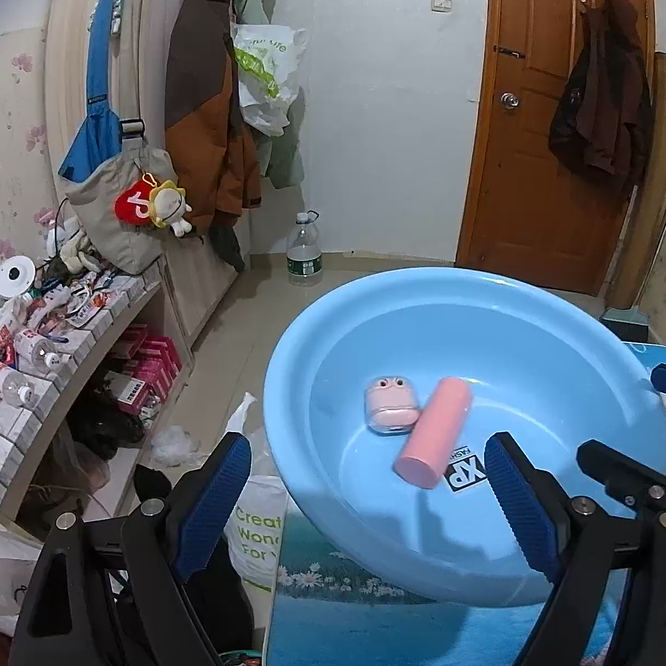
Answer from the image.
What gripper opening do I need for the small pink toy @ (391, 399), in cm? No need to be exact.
4cm
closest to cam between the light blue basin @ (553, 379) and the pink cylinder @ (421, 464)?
the pink cylinder
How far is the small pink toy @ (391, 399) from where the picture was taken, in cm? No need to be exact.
25cm
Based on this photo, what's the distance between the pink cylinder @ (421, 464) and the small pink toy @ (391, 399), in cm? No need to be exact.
6cm
